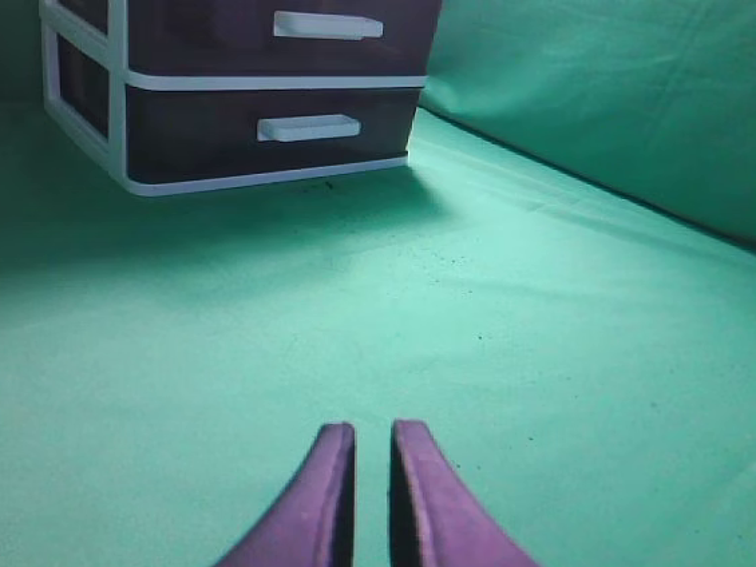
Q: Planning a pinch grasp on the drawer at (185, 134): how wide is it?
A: About 3 in.
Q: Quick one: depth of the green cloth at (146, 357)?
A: 16 in from the camera.
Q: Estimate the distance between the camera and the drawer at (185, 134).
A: 23 in or so.
